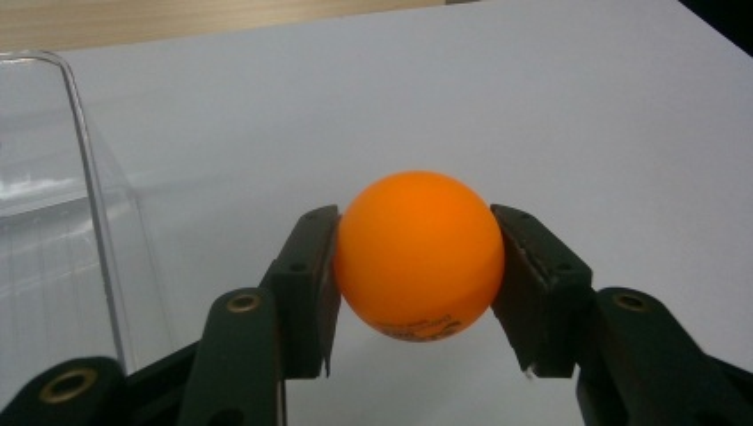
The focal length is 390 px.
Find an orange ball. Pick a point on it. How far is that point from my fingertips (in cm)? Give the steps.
Where the fingertips would meet: pixel (409, 238), depth ≈ 11.4 cm
Orange ball: pixel (420, 252), depth ≈ 6.5 cm
Ahead = object depth − fingertip depth = 6.5 − 11.4 = -4.9 cm
Right of the fingertips ≈ -0.2 cm
Down from the fingertips ≈ -0.1 cm
Distance = √(ahead² + right² + down²) = √((-4.9)² + (-0.2)² + (-0.1)²) = 4.9 cm
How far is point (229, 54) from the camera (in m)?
0.25
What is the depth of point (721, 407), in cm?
4.6
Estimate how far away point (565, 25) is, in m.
0.36
